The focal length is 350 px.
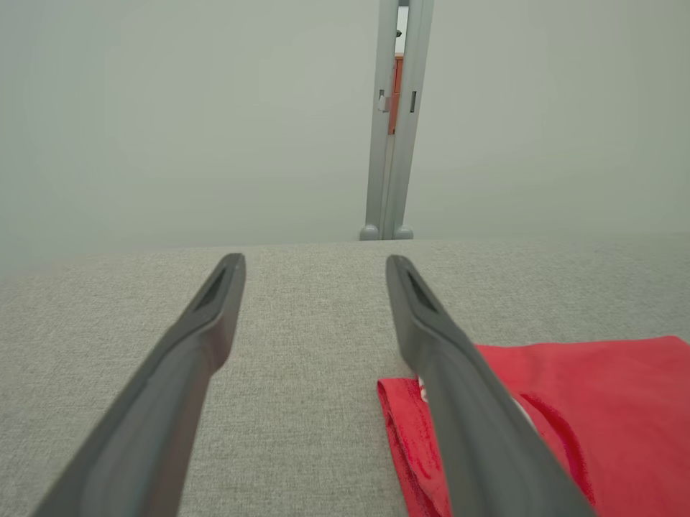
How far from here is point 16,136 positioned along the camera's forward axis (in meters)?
0.54

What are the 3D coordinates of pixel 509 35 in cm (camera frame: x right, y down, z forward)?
(26.7, -36.4, 57.8)

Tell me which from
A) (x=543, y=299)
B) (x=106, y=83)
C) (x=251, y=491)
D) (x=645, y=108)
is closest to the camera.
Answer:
(x=251, y=491)

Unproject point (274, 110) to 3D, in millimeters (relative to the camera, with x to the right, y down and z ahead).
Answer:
(-121, -261, 597)

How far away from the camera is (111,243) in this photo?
2.201 ft

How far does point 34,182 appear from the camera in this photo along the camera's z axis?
1.918 feet

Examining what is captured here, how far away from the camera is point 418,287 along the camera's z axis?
9.6 cm

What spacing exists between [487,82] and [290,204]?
408 mm

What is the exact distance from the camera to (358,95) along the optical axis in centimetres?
60.7

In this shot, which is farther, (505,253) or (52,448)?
(505,253)

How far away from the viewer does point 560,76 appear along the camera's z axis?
62.3cm

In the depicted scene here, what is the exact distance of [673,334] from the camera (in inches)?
11.33

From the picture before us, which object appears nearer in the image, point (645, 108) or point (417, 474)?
point (417, 474)

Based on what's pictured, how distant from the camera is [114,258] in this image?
36.7 cm

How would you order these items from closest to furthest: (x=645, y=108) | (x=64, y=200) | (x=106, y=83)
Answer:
(x=106, y=83)
(x=64, y=200)
(x=645, y=108)

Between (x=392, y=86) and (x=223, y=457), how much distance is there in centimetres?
60.6

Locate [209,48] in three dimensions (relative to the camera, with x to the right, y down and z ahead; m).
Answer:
(-0.217, -0.342, 0.530)

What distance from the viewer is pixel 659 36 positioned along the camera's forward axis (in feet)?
2.01

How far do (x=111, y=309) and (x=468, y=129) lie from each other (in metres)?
0.63

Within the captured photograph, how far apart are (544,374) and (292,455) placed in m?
0.16

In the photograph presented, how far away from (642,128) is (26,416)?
3.194 feet

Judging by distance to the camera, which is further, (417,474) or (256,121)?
(256,121)

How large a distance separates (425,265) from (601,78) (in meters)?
0.56
